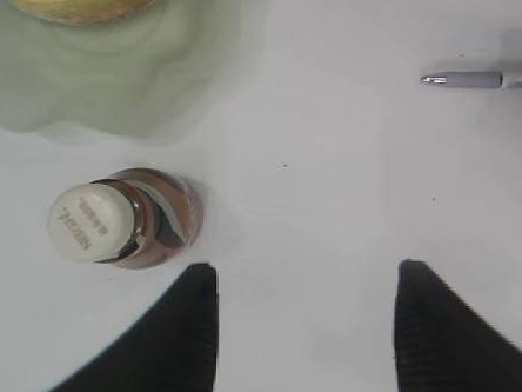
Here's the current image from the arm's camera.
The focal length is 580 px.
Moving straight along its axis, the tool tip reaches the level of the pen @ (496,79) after 299 mm.
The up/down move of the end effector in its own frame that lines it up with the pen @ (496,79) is 27 mm down.
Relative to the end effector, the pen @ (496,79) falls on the right.
